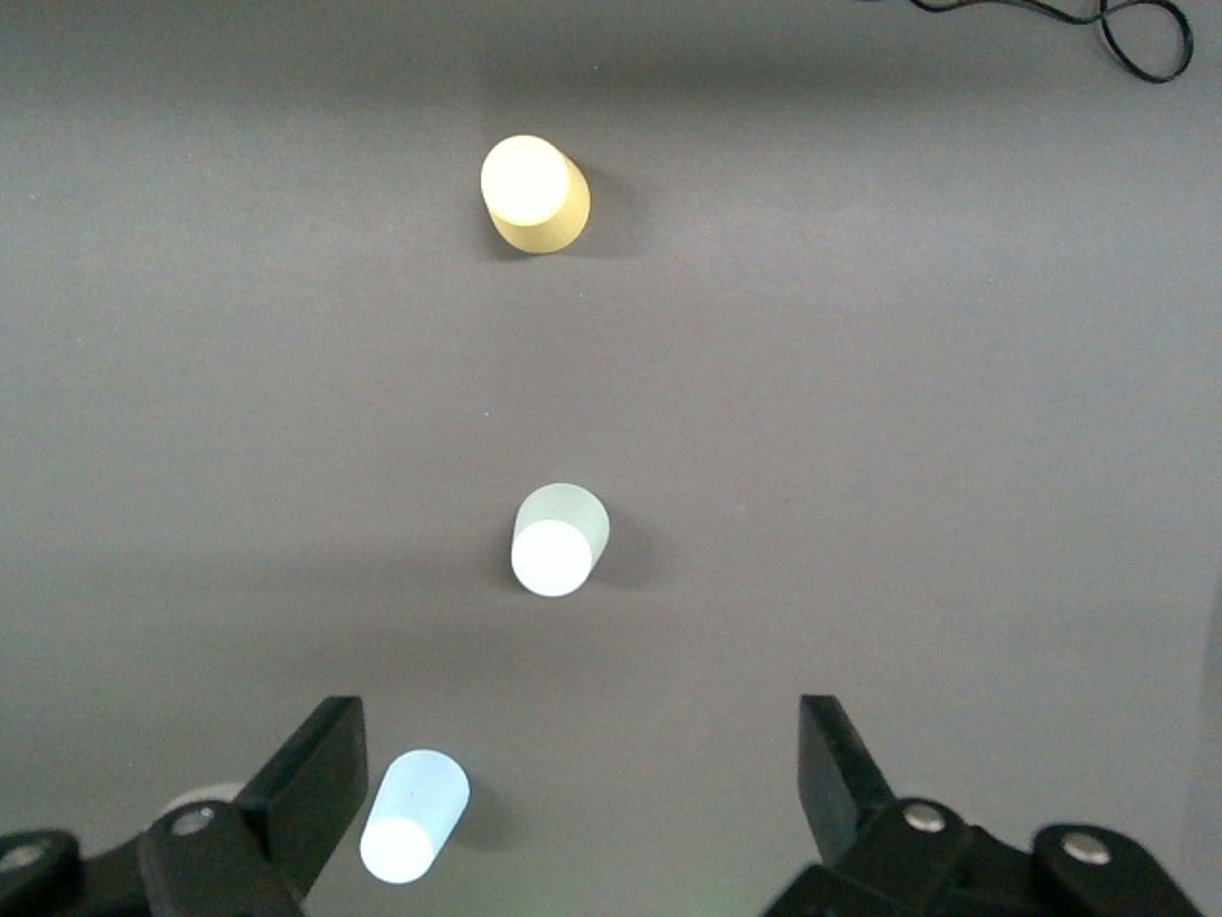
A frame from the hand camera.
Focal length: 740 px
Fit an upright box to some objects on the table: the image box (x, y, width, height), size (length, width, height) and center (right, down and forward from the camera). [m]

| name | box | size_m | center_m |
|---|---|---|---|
| yellow cylinder | [481, 136, 109, 118] | [0.066, 0.065, 0.086] | [-0.048, -0.180, 0.516] |
| light blue cylinder | [512, 483, 97, 113] | [0.065, 0.065, 0.086] | [-0.035, 0.057, 0.556] |

